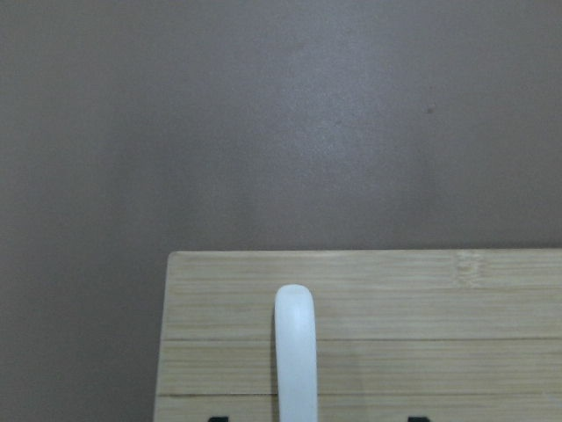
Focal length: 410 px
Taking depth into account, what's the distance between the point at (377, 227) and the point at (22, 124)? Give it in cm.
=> 21
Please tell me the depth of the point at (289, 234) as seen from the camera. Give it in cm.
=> 21
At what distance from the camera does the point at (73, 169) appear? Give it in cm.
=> 23
